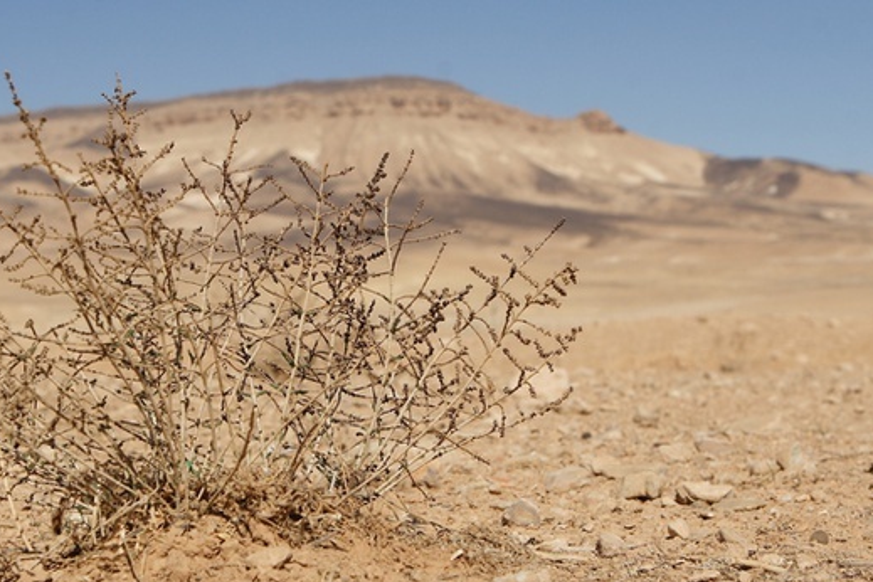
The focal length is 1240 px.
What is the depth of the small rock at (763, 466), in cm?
587.1
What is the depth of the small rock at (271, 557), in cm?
354.1
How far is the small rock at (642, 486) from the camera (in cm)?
527.3
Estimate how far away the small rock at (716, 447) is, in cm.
671.1
